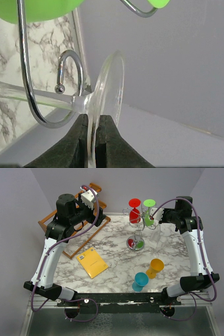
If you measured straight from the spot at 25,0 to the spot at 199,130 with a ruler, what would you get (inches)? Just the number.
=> 19.3
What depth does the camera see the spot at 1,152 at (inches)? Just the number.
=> 21.5
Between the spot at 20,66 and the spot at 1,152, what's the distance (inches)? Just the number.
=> 7.4
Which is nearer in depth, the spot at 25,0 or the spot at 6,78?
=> spot at 25,0
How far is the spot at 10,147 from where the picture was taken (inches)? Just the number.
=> 22.1
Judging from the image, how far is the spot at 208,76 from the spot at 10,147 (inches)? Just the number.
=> 17.5
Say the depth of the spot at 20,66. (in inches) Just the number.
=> 21.3
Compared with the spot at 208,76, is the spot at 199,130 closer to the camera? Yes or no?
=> no
